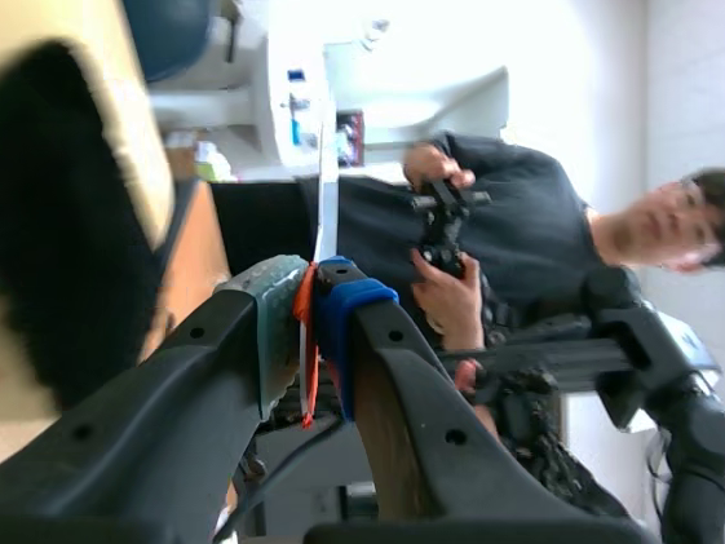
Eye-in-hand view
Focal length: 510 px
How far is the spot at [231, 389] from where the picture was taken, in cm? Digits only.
8.5
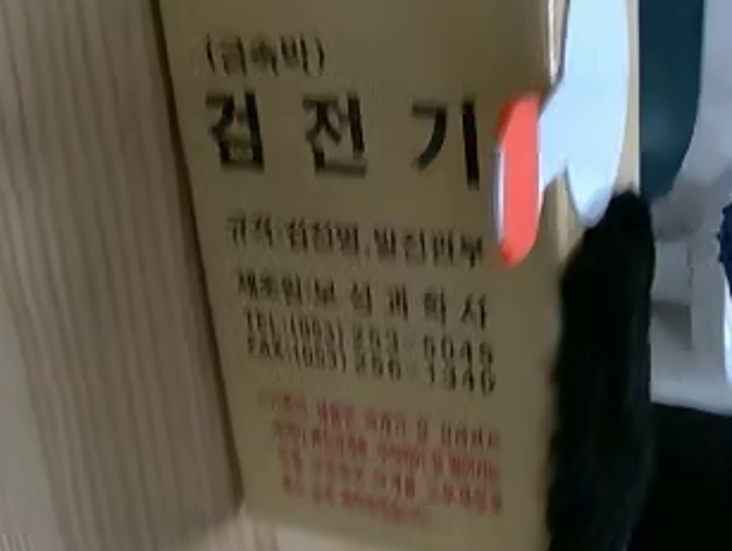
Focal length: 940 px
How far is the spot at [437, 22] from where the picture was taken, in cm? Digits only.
19.8
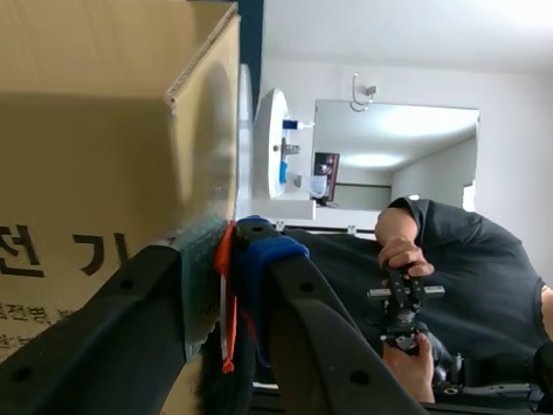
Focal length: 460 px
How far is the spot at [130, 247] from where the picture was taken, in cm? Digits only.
12.8
